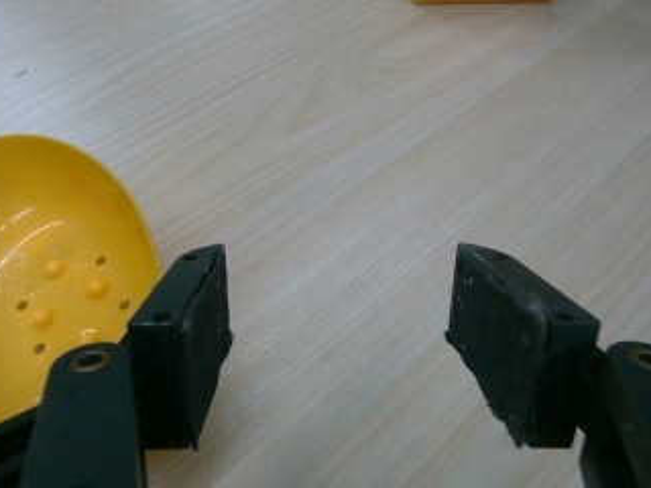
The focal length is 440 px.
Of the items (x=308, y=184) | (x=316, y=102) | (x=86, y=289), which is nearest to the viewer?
(x=86, y=289)

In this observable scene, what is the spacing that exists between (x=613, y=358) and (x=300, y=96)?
236 mm

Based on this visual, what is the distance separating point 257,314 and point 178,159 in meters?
0.10

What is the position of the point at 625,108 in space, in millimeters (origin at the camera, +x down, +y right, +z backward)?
(-83, 183, -276)

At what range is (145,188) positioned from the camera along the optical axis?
0.734 ft

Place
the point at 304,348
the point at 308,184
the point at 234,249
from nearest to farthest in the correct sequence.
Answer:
1. the point at 304,348
2. the point at 234,249
3. the point at 308,184

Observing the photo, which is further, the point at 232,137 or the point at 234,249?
the point at 232,137

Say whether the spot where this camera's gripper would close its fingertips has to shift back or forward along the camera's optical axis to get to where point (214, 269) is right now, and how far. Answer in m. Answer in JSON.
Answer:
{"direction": "back", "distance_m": 0.024}

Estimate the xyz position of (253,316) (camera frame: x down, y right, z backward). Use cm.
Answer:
(3.1, -3.1, -18.9)

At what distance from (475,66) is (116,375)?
0.971 feet

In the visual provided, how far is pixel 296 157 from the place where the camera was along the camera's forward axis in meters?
0.24

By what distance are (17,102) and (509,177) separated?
0.29 meters

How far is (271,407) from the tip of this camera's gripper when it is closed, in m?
0.08

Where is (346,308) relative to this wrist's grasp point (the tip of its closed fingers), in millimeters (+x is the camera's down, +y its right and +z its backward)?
(20, 5, -79)

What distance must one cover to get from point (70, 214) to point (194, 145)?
0.308ft

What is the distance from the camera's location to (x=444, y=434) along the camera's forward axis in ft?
0.55

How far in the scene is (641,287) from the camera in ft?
0.68

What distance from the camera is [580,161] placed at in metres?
0.25

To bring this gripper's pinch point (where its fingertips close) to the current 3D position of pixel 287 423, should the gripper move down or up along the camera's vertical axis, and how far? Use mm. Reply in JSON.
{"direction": "down", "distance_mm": 60}

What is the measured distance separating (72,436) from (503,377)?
7.1 centimetres

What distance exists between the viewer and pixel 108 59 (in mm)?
280

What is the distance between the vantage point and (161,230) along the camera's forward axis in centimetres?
21.0

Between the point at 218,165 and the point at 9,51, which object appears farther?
the point at 9,51

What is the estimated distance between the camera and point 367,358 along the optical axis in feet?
0.59

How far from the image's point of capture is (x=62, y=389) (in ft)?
0.20

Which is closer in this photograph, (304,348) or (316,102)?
(304,348)

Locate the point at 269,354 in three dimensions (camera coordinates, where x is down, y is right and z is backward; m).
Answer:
(0.045, -0.023, -0.180)
